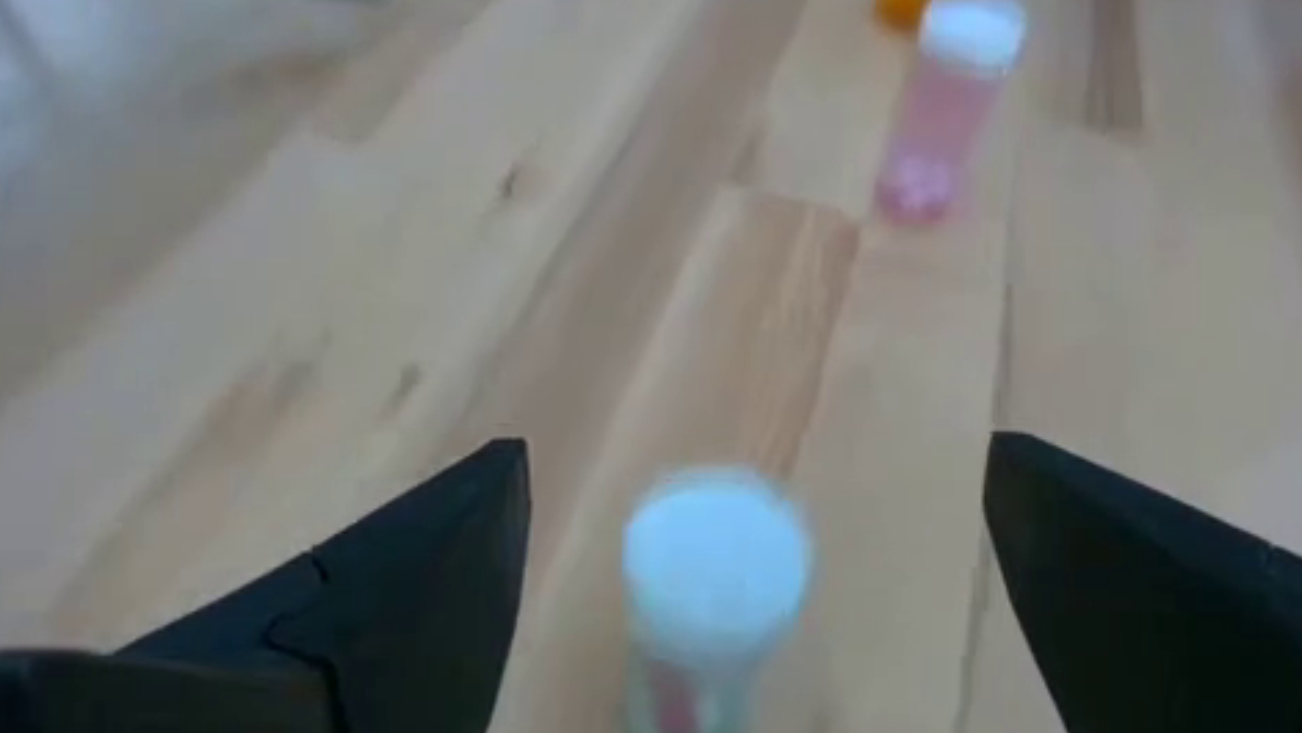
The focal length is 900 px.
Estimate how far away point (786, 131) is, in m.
0.298
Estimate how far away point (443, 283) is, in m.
0.240
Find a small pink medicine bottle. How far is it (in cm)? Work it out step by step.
Location: (946, 109)
Endpoints: (904, 89), (983, 121)
Apparent span = sqrt((983 - 904)**2 + (121 - 89)**2) = 85 px
Physical span ~ 2.3 cm
Depth = focal length * physical span / apparent span = 900 * 2.3 / 85 = 24.4 cm
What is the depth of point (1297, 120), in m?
0.328
